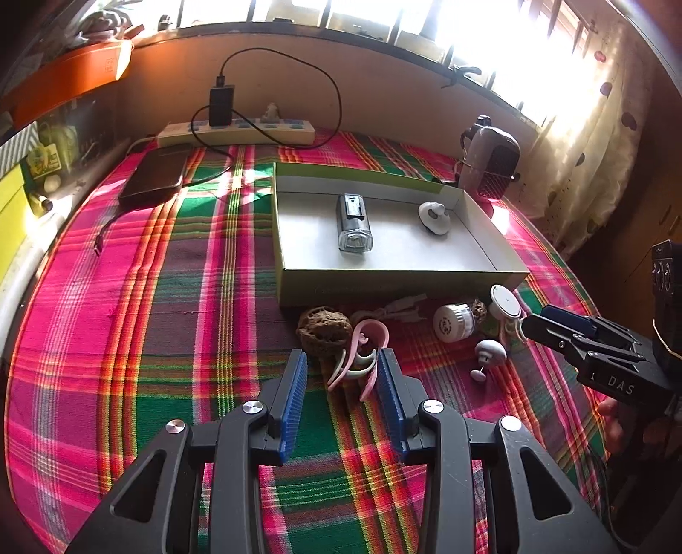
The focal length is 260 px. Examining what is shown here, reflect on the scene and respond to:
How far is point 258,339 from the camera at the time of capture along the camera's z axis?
151 millimetres

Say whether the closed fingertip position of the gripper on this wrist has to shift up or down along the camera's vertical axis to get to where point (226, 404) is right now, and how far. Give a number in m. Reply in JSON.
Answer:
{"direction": "down", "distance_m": 0.027}

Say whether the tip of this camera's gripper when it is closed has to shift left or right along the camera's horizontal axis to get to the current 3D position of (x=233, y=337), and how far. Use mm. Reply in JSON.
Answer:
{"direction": "left", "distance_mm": 65}

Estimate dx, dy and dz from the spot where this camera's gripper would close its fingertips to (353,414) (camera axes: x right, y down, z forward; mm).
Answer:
(7, 35, 4)

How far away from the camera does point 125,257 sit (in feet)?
0.532

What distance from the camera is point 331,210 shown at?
251mm

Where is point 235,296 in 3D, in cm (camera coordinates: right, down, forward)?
(-7.0, 0.5, 16.6)

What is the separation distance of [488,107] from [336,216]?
1.887ft

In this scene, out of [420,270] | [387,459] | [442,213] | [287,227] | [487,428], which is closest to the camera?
[487,428]

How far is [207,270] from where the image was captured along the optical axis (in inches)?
6.90

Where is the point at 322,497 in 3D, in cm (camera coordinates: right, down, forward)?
(-0.9, 10.4, 10.1)

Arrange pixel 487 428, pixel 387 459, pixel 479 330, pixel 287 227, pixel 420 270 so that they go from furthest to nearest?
pixel 287 227 > pixel 479 330 > pixel 420 270 > pixel 387 459 > pixel 487 428

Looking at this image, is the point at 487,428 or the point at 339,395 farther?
the point at 339,395

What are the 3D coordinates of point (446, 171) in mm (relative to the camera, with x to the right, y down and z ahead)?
(214, -237, 461)

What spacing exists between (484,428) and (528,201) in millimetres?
859

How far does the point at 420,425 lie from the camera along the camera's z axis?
7.3 cm

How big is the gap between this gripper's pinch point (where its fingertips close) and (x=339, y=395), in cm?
2.7

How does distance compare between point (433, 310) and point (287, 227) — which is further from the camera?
point (287, 227)

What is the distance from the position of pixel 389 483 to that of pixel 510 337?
0.162m

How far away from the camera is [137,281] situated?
0.499 feet

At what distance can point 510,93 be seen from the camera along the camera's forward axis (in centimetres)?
44.7

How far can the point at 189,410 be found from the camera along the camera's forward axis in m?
0.113

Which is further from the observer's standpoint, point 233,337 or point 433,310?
point 433,310

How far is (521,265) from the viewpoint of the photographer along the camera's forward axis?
226 millimetres

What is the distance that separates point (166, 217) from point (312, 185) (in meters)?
0.150

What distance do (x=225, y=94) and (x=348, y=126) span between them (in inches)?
10.72

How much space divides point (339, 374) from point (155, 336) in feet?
0.381
